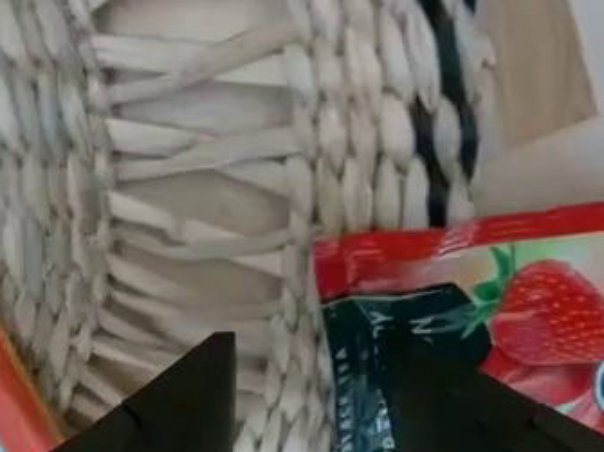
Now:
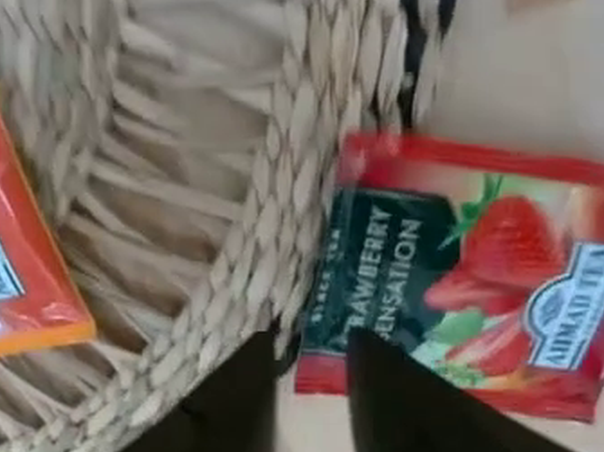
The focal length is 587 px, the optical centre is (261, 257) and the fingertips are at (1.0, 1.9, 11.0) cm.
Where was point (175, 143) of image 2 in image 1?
[182, 315]
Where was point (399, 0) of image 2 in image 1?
[413, 147]
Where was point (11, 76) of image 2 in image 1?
out of view
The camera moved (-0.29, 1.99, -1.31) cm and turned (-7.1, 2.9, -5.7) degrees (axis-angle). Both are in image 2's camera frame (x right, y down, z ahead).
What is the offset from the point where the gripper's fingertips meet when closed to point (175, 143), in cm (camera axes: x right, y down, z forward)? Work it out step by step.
Match in image 1: (182, 315)
Lens distortion: small
With the camera's turn undone = (182, 315) rotated by (7.1, -2.9, 5.7) degrees = (150, 233)
Disparity in y = 233 - 143 = 90 px
Pixels from centre = 233 - 257 = -24 px
Depth = (focal length * move down - pixels from centre * move ahead) / disparity = (587 * 1.99 - (-24) * (-1.31)) / 90 = (1168.13 - 31.44) / 90 = 1136.69 / 90 = 12.6 cm
Right of the camera = (x - centre x) * depth / focal length = (175 - 261) * 12.6 / 587 = -1.8 cm
Down from the camera = (y - centre y) * depth / focal length = (143 - 257) * 12.6 / 587 = -2.4 cm
Offset = (right, down, depth) - fingertips = (-1.8, -2.4, 12.6) - (1.0, 1.9, 11.0) = (-2.8, -4.3, 1.6) cm
If I closed now, would that point be between the fingertips? no
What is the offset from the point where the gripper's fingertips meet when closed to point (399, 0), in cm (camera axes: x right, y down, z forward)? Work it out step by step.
Match in image 1: (413, 147)
Lens distortion: small
With the camera's turn undone = (413, 147) rotated by (7.1, -2.9, 5.7) degrees = (400, 86)
Disparity in y = 86 - 0 = 86 px
Pixels from centre = 86 - 257 = -171 px
Depth = (focal length * move down - pixels from centre * move ahead) / disparity = (587 * 1.99 - (-171) * (-1.31)) / 86 = (1168.13 - 224.01) / 86 = 944.12 / 86 = 11.0 cm
Right of the camera = (x - centre x) * depth / focal length = (399 - 261) * 11.0 / 587 = 2.6 cm
Down from the camera = (y - centre y) * depth / focal length = (0 - 257) * 11.0 / 587 = -4.8 cm
Offset = (right, down, depth) - fingertips = (2.6, -4.8, 11.0) - (1.0, 1.9, 11.0) = (1.6, -6.7, 0.0) cm
If I closed now, would that point be between the fingertips? no
